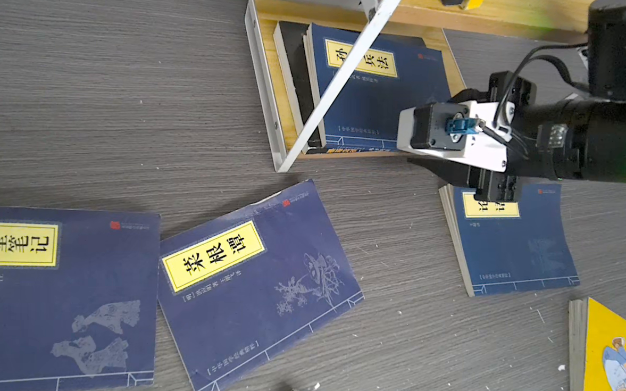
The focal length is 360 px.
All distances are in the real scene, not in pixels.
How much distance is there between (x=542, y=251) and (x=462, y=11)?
0.365 metres

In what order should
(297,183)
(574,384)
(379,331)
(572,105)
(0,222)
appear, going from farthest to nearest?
(574,384) → (297,183) → (379,331) → (572,105) → (0,222)

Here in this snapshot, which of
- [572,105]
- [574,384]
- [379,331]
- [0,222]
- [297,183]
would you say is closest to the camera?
[0,222]

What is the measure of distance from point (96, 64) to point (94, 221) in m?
0.175

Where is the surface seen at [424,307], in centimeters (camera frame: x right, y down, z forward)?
(12.0, 11.7, 40.7)

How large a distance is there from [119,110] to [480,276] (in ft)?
1.439

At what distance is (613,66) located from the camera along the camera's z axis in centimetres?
25.5

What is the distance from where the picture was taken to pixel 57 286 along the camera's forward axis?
0.251 m

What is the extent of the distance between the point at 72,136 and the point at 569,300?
2.031ft

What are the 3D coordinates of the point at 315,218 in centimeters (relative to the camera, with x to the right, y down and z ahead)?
(0.0, 2.3, 37.5)

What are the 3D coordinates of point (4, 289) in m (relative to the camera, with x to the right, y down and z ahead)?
(-0.230, 0.065, 0.236)

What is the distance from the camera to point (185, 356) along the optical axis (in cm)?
27.9

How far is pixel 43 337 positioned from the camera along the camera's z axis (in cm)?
24.0

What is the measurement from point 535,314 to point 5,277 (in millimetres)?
560

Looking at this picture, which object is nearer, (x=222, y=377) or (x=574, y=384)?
(x=222, y=377)

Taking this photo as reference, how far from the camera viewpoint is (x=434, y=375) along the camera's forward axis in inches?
14.94

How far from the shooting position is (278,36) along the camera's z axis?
401 mm

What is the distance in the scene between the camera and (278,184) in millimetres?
391

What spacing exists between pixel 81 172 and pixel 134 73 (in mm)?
120

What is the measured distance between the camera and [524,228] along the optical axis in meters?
0.499

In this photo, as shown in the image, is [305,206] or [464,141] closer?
[464,141]

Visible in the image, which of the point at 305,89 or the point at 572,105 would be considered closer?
the point at 572,105

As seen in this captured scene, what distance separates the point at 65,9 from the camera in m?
0.361
